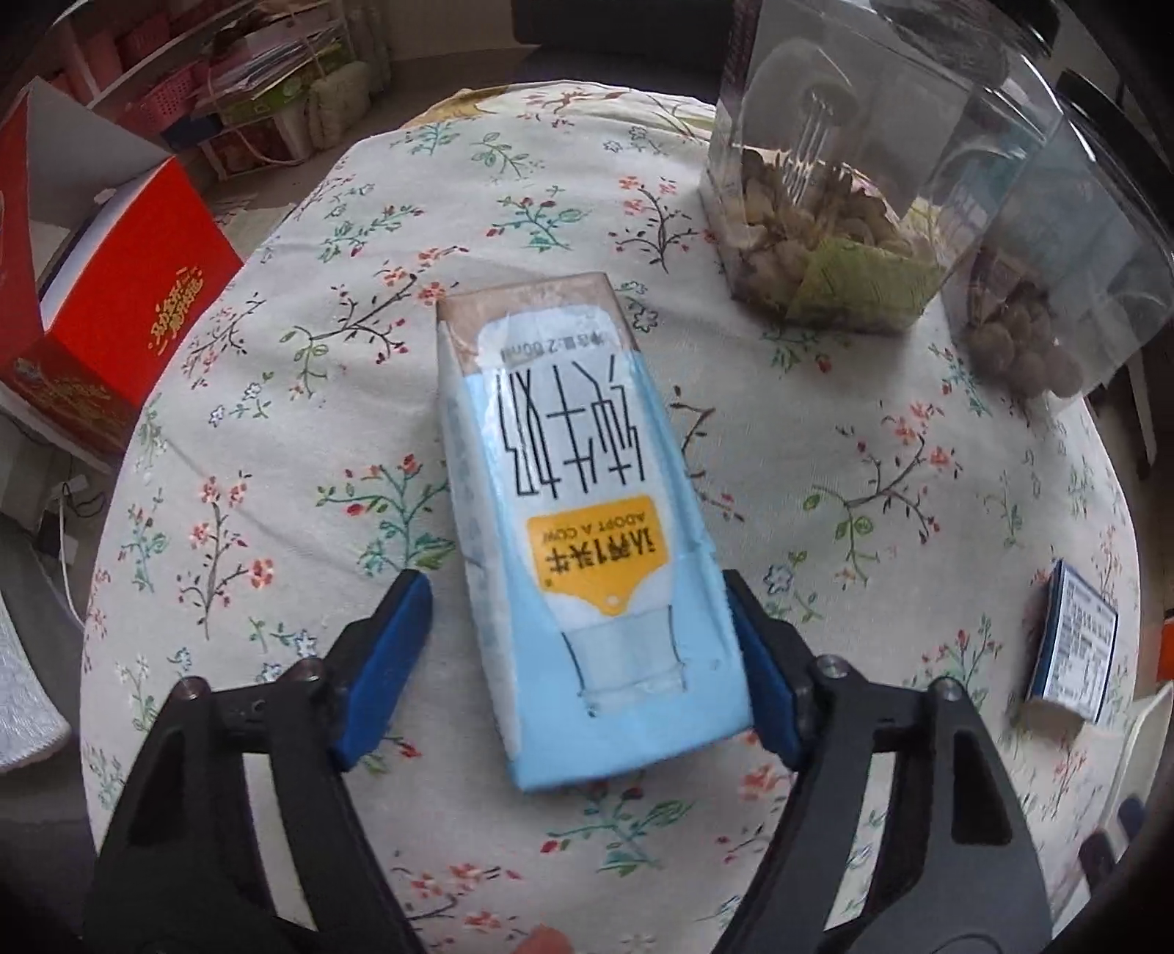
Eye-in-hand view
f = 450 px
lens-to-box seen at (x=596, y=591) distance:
8.2 cm
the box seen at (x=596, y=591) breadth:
4.8 cm
